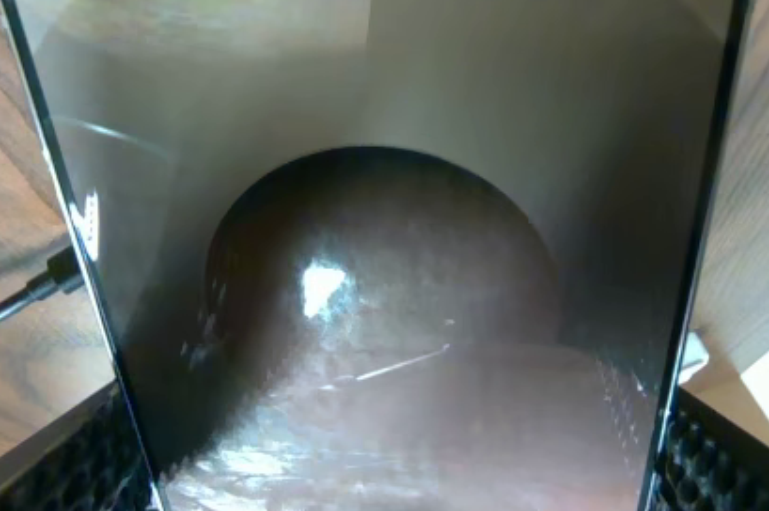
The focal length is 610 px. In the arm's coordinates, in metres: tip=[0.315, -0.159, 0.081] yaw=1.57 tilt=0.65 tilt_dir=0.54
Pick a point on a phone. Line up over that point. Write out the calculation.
Phone: pixel (380, 66)
Going straight down, the gripper lands at: (405, 417)
Gap right in the picture ≈ 0.007 m (measured in the arm's xy plane; from this camera angle, the point appears left of the landing spot)
Gap up in the picture ≈ 0.047 m
Picture right, in the arm's axes = (cos(yaw), sin(yaw)) = (cos(1.57), sin(1.57)) = (0.001, 1.000)
Picture up, in the arm's axes = (-sin(yaw), cos(yaw)) = (-1.000, 0.001)
Move = gap right × picture right + gap up × picture up = 0.007 × (0.001, 1.000) + 0.047 × (-1.000, 0.001) = (-0.047, 0.007) m
Goal = tip + move = (0.315, -0.159) + (-0.047, 0.007) = (0.268, -0.152) m
Length of the move = √((-0.047)² + 0.007²) = 0.048 m
Lined up to begin with (within 0.02 m)? 0.048 ≥ 0.02, so no
